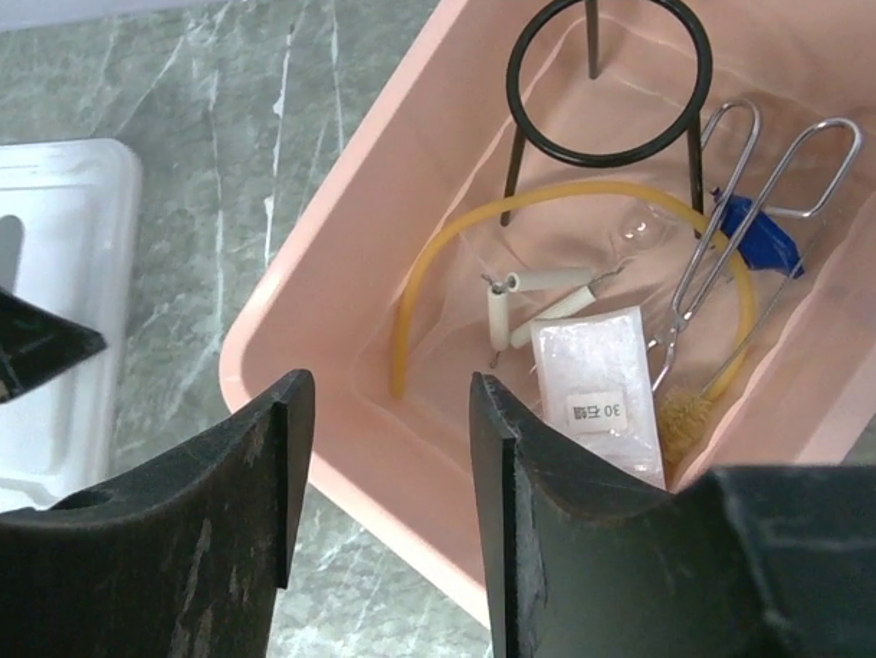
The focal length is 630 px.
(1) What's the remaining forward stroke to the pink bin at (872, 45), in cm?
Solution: 16.9 centimeters
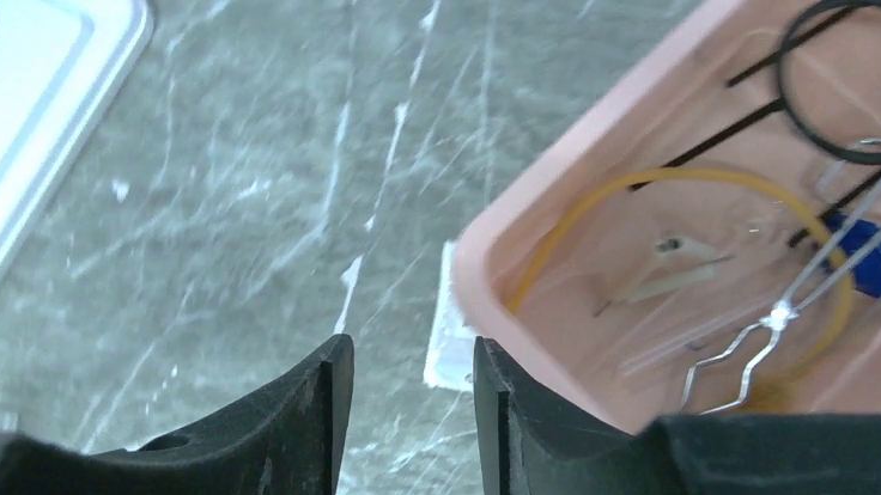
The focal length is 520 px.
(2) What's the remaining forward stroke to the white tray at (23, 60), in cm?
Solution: 27.8 centimeters
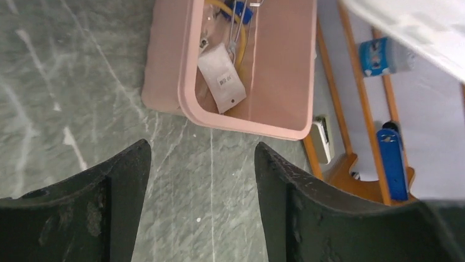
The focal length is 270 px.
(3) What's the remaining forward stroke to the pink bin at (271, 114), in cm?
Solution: 17.9 centimeters
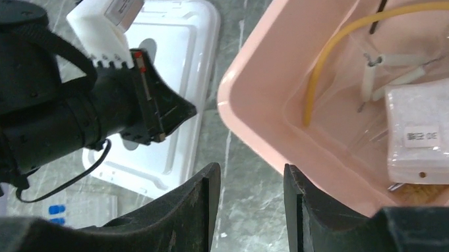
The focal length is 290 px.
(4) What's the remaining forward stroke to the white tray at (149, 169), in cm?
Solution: 15.8 centimeters
